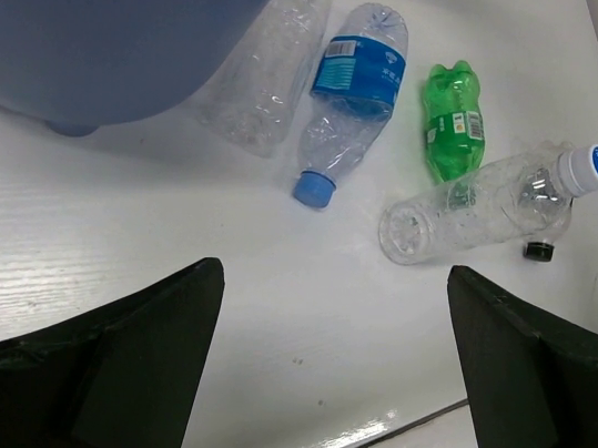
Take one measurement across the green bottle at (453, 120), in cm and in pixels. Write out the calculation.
True size ~ 5.6 cm
Endpoints: (427, 123), (482, 118)
Size in pixels = sqrt((482 - 427)**2 + (123 - 118)**2) = 55 px
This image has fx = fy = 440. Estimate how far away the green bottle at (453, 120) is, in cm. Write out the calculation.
Depth = focal length * true size / size in pixels = 440 * 5.6 / 55 = 44.8 cm
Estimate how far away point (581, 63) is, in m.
0.75
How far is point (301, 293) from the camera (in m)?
0.37
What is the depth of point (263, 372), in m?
0.34
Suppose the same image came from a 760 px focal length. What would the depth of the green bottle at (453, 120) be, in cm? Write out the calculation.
Depth = focal length * true size / size in pixels = 760 * 5.6 / 55 = 77.4 cm
